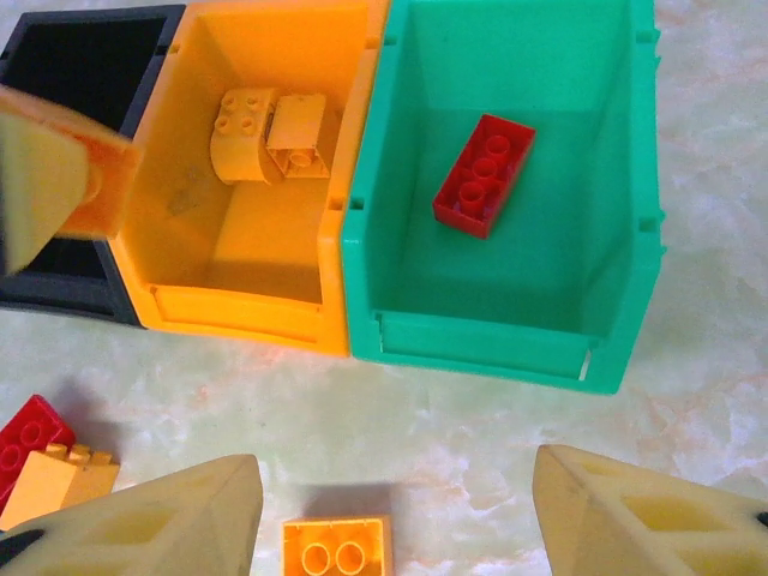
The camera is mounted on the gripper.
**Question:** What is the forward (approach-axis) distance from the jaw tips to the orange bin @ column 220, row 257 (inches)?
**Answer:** roughly 8.0 in

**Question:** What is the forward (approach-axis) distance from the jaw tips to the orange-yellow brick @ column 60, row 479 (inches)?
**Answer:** roughly 4.1 in

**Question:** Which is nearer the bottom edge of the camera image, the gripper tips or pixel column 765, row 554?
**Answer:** pixel column 765, row 554

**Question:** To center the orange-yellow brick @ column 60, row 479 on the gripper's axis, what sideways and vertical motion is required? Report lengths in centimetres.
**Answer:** left by 16.9 cm and down by 11.5 cm

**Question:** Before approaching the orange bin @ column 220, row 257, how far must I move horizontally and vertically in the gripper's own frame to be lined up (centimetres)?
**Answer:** left by 10.7 cm and down by 3.2 cm

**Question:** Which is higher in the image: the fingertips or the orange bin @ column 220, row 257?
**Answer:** the orange bin @ column 220, row 257

